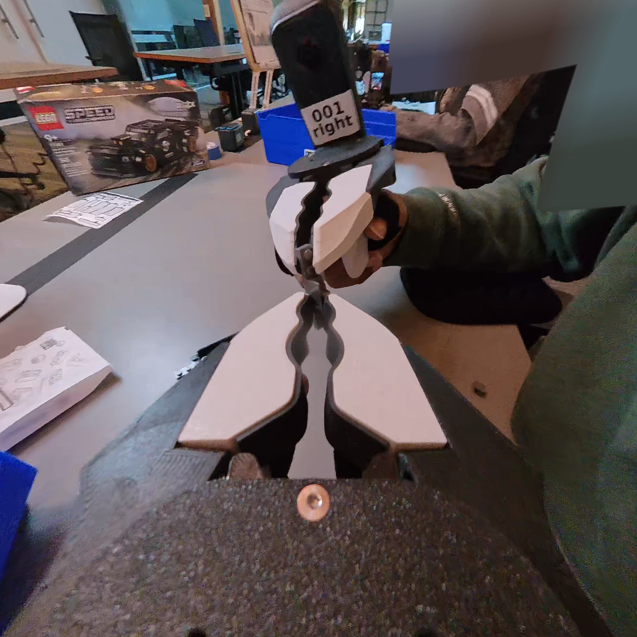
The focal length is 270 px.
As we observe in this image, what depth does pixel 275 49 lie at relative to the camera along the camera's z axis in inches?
6.75

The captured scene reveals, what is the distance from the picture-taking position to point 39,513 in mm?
175

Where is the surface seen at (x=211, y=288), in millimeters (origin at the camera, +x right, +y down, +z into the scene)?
(-133, -38, 333)

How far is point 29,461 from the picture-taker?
0.640ft

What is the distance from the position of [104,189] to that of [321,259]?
605 millimetres

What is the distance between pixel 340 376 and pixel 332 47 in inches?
8.21

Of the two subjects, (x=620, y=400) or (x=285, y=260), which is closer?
(x=285, y=260)

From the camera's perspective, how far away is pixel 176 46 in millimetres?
4290

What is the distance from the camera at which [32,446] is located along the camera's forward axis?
20.2 centimetres

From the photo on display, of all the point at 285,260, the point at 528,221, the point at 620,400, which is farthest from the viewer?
the point at 528,221

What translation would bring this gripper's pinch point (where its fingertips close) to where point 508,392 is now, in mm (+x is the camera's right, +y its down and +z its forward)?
(176, 78, 103)

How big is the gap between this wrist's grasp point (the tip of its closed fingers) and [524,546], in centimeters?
11.5

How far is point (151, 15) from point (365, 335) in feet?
22.526

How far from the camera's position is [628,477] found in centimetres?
14.9

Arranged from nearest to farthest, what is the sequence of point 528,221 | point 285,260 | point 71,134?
point 285,260, point 528,221, point 71,134

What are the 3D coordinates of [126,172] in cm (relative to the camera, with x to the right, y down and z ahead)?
(-37.1, -28.3, 51.8)

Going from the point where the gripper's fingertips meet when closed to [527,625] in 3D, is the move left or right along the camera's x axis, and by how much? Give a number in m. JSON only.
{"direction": "right", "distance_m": 0.030}

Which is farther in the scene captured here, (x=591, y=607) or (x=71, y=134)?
(x=71, y=134)

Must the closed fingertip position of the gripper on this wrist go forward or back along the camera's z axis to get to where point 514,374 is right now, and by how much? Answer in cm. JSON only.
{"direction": "forward", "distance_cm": 11.7}

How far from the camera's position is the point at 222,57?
250.1 centimetres

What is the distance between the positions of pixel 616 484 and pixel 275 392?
0.213 metres

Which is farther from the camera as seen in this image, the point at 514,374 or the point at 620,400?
the point at 514,374

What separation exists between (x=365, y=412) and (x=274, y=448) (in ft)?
0.084

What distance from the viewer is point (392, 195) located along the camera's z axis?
23.4 cm

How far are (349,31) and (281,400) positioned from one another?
6478mm

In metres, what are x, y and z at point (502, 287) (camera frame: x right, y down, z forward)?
(0.218, -0.037, 0.317)

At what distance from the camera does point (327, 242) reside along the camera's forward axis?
13.3cm
